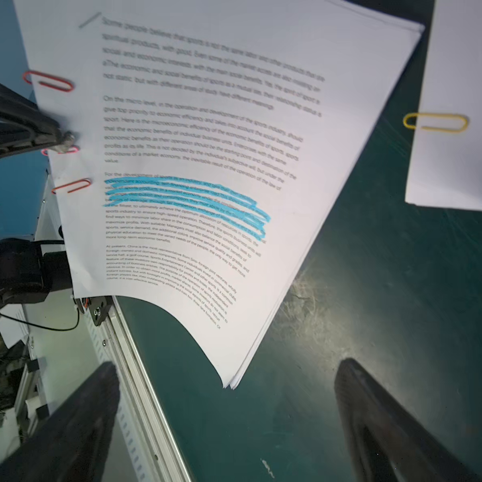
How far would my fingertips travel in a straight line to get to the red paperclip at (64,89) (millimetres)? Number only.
157
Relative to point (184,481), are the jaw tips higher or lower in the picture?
higher
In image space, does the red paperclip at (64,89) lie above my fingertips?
yes
